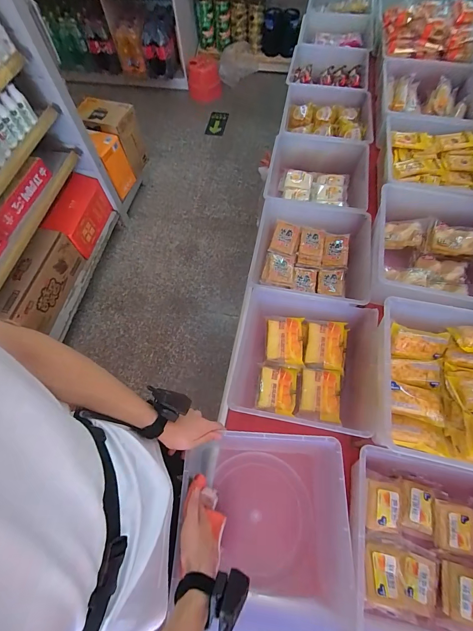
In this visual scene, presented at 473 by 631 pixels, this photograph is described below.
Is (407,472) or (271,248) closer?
(407,472)

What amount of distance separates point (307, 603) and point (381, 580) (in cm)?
14.0

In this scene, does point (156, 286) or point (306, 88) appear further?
point (156, 286)

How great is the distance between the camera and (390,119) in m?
0.87

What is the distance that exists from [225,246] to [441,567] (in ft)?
5.22

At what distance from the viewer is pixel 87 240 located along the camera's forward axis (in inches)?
63.17

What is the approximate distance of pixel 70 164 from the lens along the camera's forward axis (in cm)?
149.8

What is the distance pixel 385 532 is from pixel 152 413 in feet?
1.64

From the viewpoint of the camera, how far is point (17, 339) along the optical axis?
363mm

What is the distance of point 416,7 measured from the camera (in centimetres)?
97.6

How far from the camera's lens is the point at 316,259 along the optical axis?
867 millimetres

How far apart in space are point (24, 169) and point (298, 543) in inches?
62.53

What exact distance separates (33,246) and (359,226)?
1.42m

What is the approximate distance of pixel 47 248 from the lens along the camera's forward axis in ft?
4.75

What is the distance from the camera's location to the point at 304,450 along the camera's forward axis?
683 mm

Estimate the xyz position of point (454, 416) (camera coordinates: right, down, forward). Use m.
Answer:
(0.417, 0.193, 0.580)

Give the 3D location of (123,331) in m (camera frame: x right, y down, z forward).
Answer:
(-0.594, 0.083, 1.592)

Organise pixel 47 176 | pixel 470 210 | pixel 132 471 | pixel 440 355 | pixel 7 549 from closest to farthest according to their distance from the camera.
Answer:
pixel 7 549
pixel 132 471
pixel 440 355
pixel 470 210
pixel 47 176

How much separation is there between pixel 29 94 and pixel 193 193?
0.95m

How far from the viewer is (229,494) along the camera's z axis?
0.66 meters

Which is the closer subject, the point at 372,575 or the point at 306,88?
the point at 372,575

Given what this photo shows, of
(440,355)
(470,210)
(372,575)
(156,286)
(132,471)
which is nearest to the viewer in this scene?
(132,471)

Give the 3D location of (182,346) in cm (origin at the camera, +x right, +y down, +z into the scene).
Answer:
(-27.8, 15.7, 156.1)
